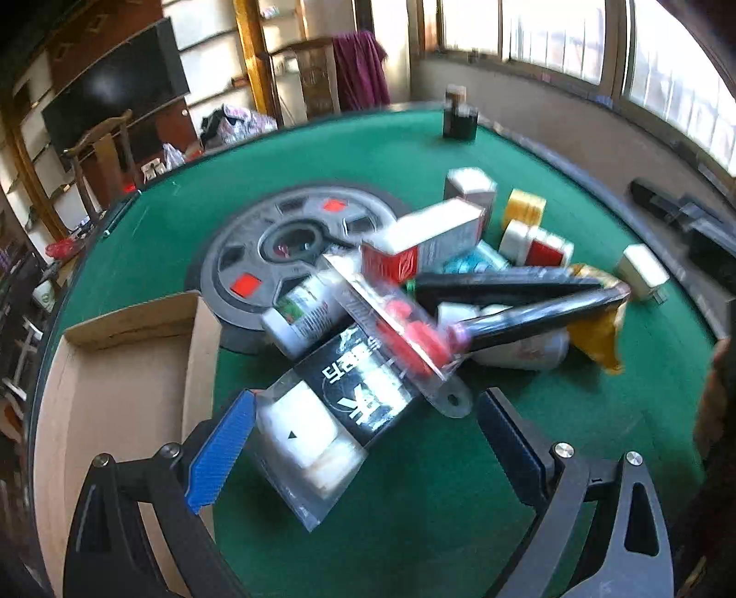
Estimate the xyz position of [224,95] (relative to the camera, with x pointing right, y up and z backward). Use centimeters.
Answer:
(-102.5, 154.3, -139.5)

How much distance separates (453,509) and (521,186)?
1.150ft

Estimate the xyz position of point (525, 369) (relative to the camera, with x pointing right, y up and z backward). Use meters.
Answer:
(0.093, -0.034, -0.145)

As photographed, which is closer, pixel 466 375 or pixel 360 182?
pixel 466 375

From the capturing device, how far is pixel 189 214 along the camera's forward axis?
32.2 cm

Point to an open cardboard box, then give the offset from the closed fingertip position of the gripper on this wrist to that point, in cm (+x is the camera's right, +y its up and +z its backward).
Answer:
[202, 359], offset (-10.1, 0.5, -2.0)

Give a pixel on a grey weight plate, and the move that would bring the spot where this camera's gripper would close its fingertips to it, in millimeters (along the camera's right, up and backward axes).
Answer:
(285, 248), offset (-73, 91, -115)

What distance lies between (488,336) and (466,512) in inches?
3.71

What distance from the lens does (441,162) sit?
338 millimetres

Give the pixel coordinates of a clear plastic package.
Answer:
[321,414]

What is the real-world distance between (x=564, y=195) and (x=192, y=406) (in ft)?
1.445

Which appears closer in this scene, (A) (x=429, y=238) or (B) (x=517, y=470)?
(B) (x=517, y=470)

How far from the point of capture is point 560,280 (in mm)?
151

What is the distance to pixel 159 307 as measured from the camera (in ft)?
0.554

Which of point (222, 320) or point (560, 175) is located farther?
point (560, 175)

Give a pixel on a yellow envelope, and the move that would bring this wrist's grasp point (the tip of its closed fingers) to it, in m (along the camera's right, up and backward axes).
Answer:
(598,340), offset (0.152, 0.015, -0.009)

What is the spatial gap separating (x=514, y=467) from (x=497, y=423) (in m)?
0.018

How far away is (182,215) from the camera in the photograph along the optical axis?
0.324 m

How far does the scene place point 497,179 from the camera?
30.6 cm

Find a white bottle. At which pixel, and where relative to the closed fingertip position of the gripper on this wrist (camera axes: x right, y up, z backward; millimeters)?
[303, 317], offset (-33, 31, -14)

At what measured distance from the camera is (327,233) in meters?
0.253

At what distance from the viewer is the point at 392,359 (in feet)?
0.401
